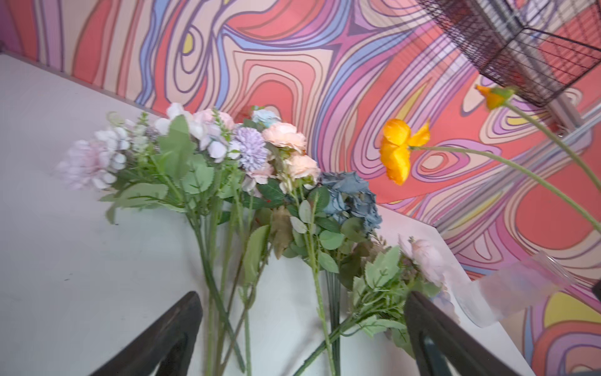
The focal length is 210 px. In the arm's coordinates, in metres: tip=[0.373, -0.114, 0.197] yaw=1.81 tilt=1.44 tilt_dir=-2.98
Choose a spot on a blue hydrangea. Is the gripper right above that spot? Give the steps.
Blue hydrangea: pixel (351, 196)
Where the gripper would land: below the picture
Gap right in the picture ≈ 0.155 m
Gap up in the picture ≈ 0.256 m
Picture right, in the arm's axes = (cos(yaw), sin(yaw)) = (cos(1.81), sin(1.81)) = (-0.237, 0.972)
Picture up, in the arm's axes = (-sin(yaw), cos(yaw)) = (-0.972, -0.237)
Move = gap right × picture right + gap up × picture up = 0.155 × (-0.237, 0.972) + 0.256 × (-0.972, -0.237) = (-0.286, 0.090) m
Goal = tip + move = (0.373, -0.114) + (-0.286, 0.090) = (0.087, -0.024) m
Distance to move = √((-0.286)² + 0.090²) = 0.300 m
Lined up (within 0.02 m)? 0.300 ≥ 0.02, so no
